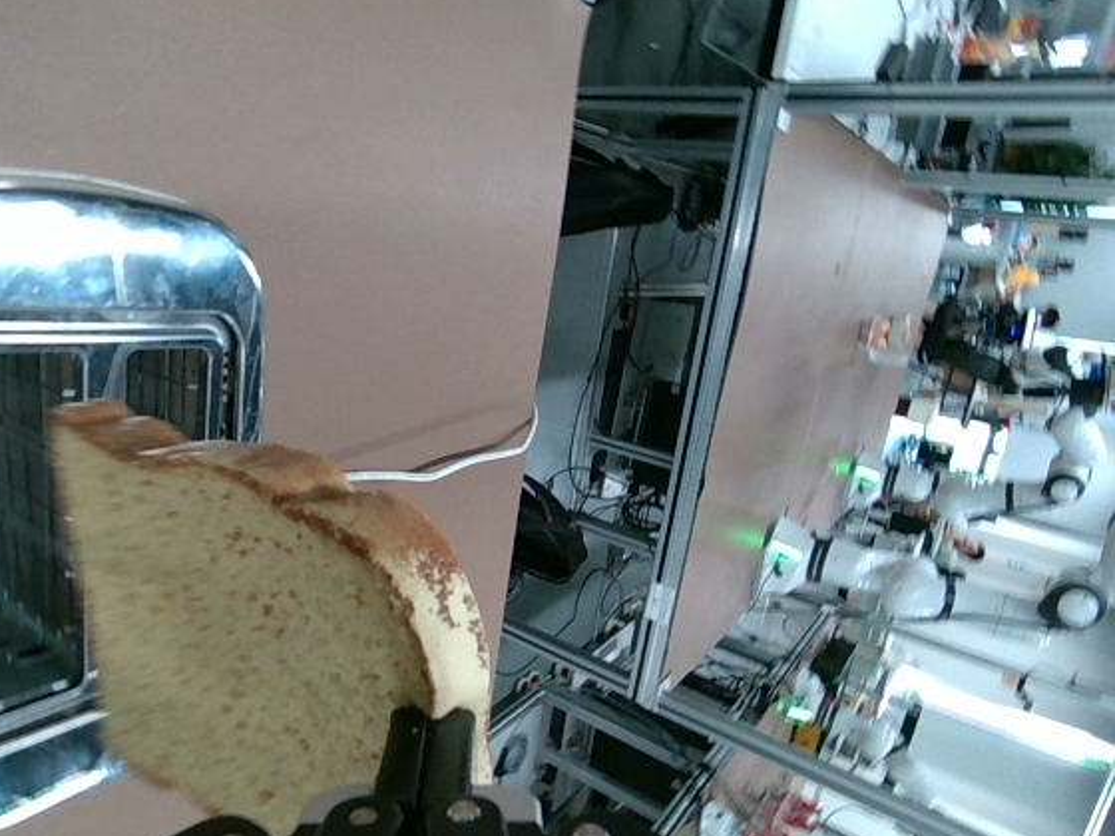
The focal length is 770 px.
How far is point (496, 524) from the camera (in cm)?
87.6
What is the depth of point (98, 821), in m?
0.554
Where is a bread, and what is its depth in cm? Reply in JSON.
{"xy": [275, 606], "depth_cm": 16.8}
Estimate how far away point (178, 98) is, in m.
0.458
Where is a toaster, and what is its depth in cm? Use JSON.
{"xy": [6, 295], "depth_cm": 24.8}
